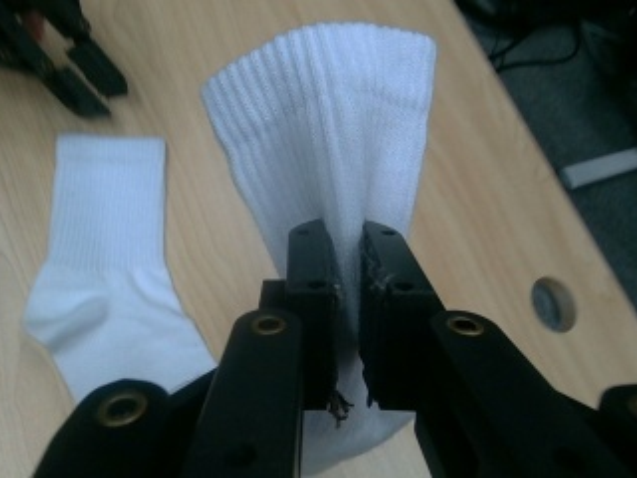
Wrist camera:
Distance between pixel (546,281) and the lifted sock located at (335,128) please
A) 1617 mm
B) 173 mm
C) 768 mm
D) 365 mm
D)
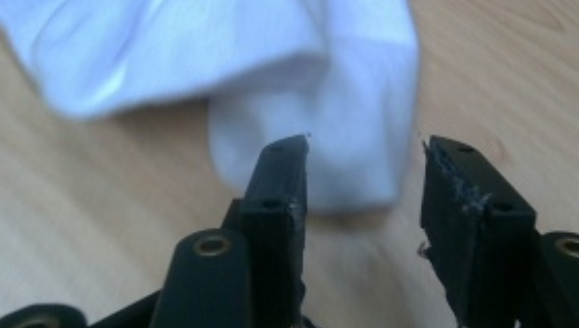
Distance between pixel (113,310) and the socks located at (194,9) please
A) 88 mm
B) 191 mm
A)
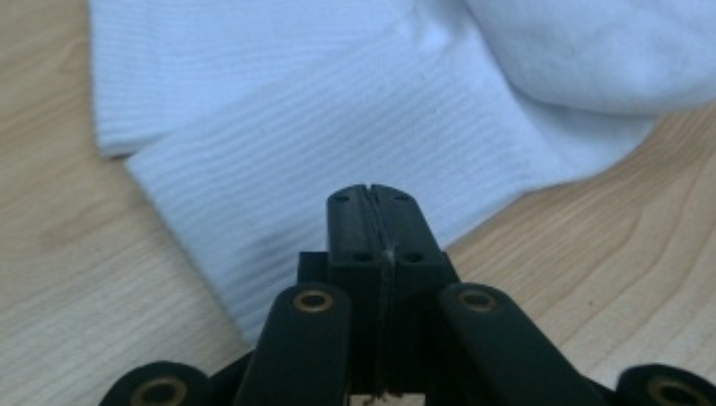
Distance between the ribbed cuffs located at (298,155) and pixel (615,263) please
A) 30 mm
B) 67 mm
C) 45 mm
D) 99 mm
D)
